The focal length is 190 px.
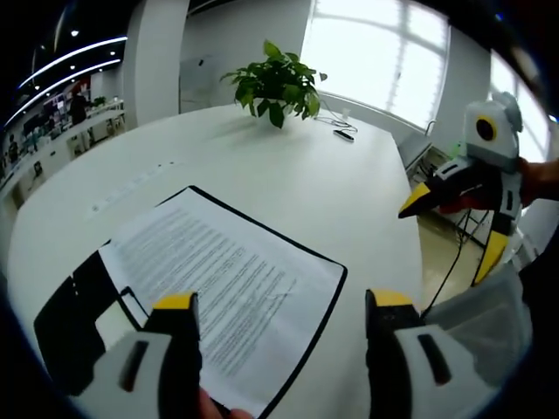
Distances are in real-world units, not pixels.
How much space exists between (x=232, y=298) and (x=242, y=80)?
2.490ft

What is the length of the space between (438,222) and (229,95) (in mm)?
3516

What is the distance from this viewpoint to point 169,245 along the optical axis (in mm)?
214

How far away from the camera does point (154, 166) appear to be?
382 mm

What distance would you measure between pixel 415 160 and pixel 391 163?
12.0 centimetres

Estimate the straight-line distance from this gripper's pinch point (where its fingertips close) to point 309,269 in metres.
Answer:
0.109

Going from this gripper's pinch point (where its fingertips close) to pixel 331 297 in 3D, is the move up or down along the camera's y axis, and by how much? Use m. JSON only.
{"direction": "down", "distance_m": 0.042}

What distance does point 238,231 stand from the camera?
0.835ft

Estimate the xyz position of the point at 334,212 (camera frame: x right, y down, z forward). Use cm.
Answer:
(10.0, 0.5, 33.7)

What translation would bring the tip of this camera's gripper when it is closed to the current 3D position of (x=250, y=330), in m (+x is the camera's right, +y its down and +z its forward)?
(-0.035, 0.062, 0.037)

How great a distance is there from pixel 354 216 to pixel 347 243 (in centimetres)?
7.7

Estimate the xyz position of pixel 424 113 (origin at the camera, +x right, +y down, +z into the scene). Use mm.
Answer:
(1691, -1138, 1471)

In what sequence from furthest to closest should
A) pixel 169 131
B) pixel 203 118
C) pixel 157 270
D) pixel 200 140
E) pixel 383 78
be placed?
pixel 383 78, pixel 203 118, pixel 169 131, pixel 200 140, pixel 157 270

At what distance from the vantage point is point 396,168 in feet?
2.010

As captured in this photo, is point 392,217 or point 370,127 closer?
point 392,217

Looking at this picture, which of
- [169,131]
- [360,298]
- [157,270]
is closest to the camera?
[157,270]

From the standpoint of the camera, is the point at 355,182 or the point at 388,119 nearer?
the point at 355,182

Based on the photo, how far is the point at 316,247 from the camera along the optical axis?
26.6 centimetres

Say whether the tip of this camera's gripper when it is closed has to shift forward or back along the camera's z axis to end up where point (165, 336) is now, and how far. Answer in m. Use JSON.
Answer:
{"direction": "back", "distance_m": 0.064}

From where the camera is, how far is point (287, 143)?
592 millimetres

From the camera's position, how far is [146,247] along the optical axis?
201mm

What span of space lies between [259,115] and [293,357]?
2.329 ft

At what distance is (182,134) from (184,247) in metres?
0.534

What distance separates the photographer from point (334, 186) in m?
0.411

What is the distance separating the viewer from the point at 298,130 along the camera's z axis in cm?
75.1

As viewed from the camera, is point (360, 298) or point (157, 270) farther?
point (360, 298)

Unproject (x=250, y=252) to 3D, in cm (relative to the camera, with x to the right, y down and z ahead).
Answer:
(-4.0, 5.5, 22.8)
